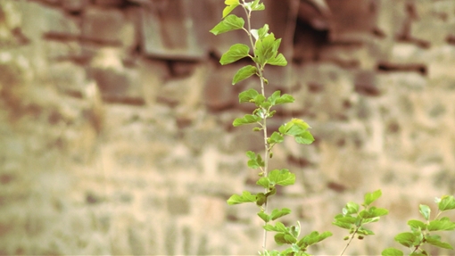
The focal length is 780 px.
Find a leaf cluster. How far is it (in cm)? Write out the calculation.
Pixel: (359, 217)
Opposite edges: (343, 251), (381, 194)
Apparent span = √((381 - 343)² + (251 - 194)²) = 69 px
Real span ≈ 12.1 cm
Distance from the camera = focal length · real span / apparent span = 780 · 12.1 / 69 = 136.8 cm
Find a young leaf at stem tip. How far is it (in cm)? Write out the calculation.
Pixel: (228, 25)
Opposite edges: (210, 31), (243, 19)
Apparent span = √((243 - 210)² + (31 - 19)²) = 35 px
Real span ≈ 6.3 cm
Distance from the camera = focal length · real span / apparent span = 780 · 6.3 / 35 = 140.4 cm
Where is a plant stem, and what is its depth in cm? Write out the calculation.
Pixel: (263, 122)
Opposite edges: (249, 10), (265, 249)
Apparent span = √((265 - 249)² + (249 - 10)²) = 240 px
Real span ≈ 43.5 cm
Distance from the camera = focal length · real span / apparent span = 780 · 43.5 / 240 = 141.4 cm
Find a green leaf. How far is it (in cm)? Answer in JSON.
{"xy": [451, 202], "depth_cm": 135.7}
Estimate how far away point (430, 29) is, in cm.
364.2
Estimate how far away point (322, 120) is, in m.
3.36
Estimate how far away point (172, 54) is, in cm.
305.8
